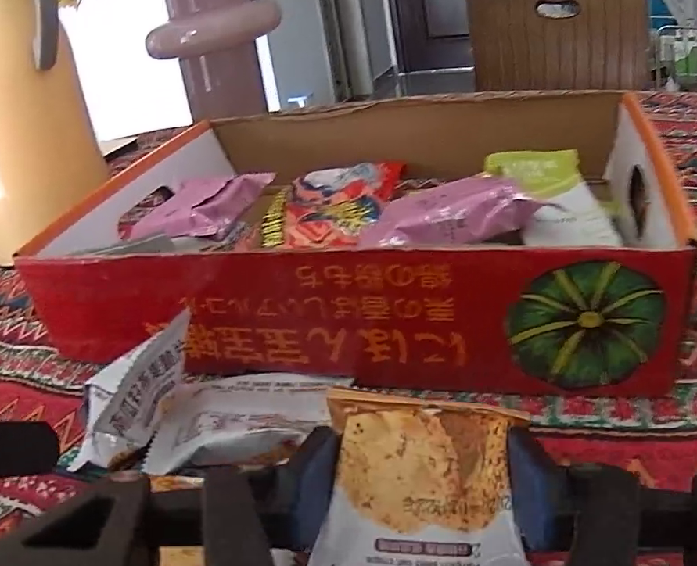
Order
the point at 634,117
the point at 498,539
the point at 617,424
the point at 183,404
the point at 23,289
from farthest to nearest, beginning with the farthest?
1. the point at 23,289
2. the point at 634,117
3. the point at 183,404
4. the point at 617,424
5. the point at 498,539

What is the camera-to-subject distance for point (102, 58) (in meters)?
2.858

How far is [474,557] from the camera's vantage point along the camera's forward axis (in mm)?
111

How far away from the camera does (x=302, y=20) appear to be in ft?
10.163

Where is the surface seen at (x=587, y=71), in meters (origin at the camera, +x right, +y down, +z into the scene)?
(0.483, -0.445, 1.077)

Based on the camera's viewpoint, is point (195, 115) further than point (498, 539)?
Yes

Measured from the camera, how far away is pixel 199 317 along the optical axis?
0.253 meters

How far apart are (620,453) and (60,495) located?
9.12 inches

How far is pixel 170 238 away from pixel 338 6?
12.264ft

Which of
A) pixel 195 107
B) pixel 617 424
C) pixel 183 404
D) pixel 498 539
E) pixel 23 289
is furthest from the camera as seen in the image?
pixel 195 107

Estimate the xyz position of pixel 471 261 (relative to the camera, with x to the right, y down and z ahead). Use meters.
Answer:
(0.042, -0.007, 0.195)

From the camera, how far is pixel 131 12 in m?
2.661

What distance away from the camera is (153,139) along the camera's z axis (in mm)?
793

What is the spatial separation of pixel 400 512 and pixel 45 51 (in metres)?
0.453

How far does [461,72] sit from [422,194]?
14.792 ft

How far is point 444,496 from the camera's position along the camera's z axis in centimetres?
12.6

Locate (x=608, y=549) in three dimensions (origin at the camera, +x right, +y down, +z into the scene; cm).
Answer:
(3.2, 3.4, 6.3)

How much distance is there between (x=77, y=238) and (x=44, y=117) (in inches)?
7.28

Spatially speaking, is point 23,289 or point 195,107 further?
point 195,107

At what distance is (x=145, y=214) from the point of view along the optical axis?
37.7 cm

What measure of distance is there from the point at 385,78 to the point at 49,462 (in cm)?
450.9

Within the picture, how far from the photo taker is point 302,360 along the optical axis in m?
0.250
